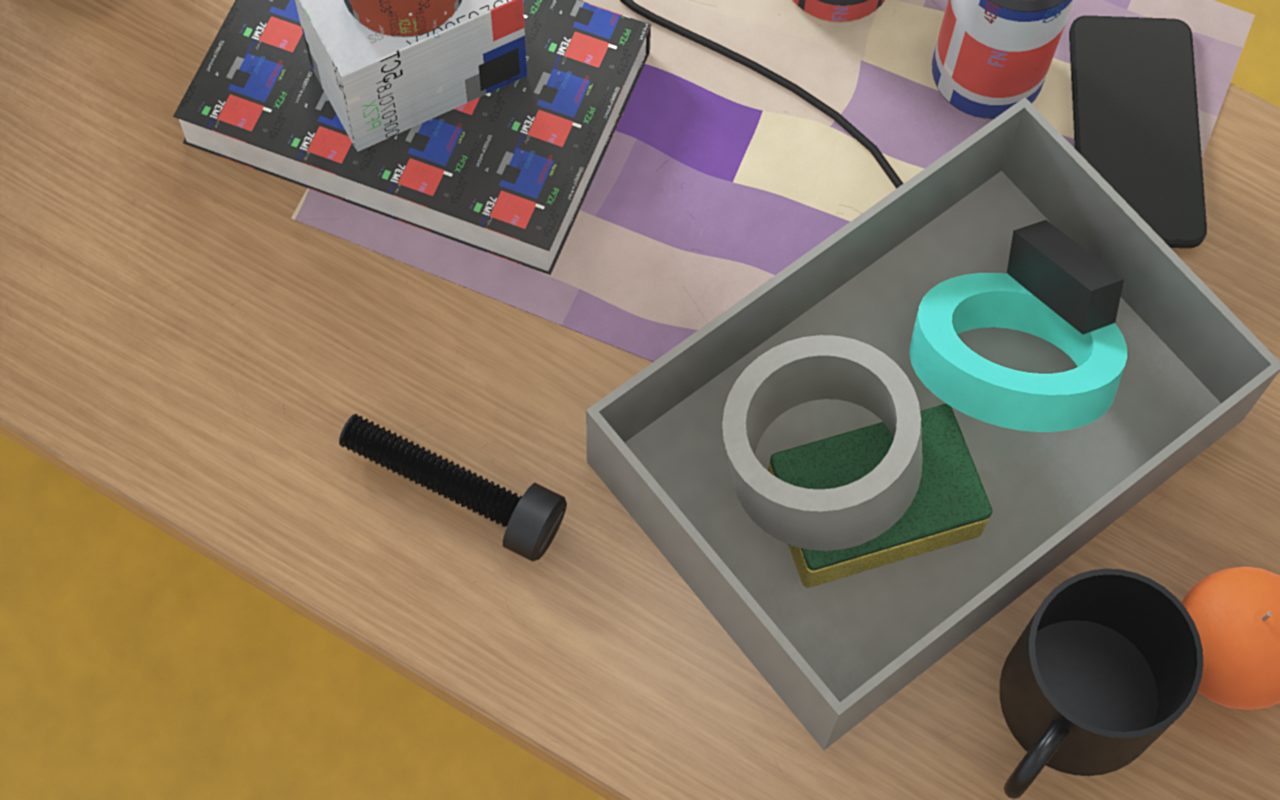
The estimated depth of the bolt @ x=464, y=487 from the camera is 1132 mm.
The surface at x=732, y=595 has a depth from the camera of 1073 mm.
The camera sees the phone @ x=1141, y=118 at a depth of 1244 mm.
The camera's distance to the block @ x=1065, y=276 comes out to 1142 mm.
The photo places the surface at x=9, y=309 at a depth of 1195 mm.
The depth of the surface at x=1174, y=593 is 1145 mm.
